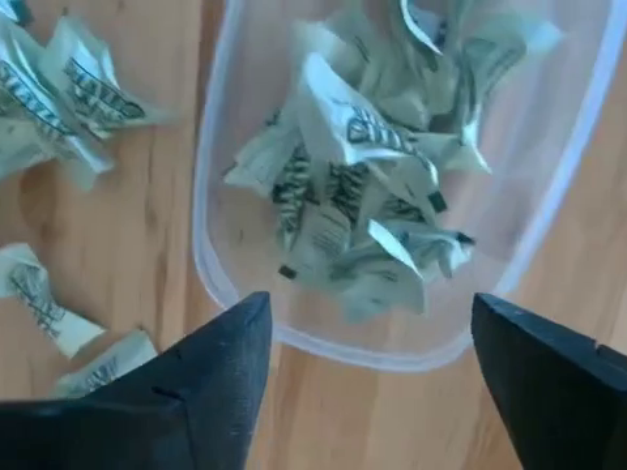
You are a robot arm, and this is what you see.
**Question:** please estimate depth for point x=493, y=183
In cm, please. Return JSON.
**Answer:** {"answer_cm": 15.7}

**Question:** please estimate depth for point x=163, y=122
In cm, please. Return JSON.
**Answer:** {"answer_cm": 16.7}

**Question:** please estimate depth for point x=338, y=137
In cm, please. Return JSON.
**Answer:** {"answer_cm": 12.3}

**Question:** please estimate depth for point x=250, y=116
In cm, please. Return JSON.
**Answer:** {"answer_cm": 16.3}

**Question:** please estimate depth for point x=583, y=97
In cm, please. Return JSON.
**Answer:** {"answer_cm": 14.6}

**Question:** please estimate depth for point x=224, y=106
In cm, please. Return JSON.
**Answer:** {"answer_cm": 16.3}

